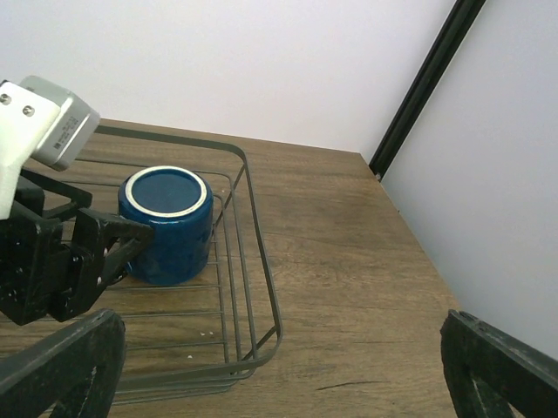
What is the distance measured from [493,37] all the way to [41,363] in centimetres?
63.8

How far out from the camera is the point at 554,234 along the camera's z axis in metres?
0.40

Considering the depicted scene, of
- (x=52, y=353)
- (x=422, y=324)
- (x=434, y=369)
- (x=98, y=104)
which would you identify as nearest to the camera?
(x=52, y=353)

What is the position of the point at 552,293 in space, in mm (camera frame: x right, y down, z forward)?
(325, 100, 397)

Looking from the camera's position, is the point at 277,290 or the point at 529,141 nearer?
the point at 277,290

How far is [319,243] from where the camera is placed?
47.1 centimetres

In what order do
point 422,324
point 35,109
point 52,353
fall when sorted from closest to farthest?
point 52,353 → point 35,109 → point 422,324

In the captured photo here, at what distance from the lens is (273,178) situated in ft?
1.84

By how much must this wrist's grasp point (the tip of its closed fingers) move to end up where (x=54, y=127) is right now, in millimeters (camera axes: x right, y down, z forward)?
(-120, -78, 83)

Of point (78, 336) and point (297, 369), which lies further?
point (297, 369)

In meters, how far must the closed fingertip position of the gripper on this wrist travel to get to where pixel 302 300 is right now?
0.30

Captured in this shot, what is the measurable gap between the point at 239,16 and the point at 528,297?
0.55 metres

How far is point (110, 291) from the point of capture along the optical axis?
0.33m

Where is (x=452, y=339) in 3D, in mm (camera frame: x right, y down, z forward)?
(46, 34, 88)

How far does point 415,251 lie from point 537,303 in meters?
0.16

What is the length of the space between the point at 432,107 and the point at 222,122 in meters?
0.38

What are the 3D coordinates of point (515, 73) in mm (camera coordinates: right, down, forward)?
(328, -186, 462)

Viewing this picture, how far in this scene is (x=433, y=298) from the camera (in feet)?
1.47

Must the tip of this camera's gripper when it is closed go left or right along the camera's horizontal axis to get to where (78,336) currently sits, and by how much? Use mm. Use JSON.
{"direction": "left", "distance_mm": 46}

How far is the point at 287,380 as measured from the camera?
1.034 feet

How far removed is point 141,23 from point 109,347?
1.693 ft

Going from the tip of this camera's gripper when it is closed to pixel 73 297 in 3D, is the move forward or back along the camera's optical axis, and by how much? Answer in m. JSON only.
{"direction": "forward", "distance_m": 0.106}

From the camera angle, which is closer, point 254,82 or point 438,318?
point 438,318

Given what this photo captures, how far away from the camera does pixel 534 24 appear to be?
0.44m

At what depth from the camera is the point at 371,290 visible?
43.0 cm

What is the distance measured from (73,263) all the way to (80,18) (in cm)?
42.1

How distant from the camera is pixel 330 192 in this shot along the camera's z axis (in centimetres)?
57.2
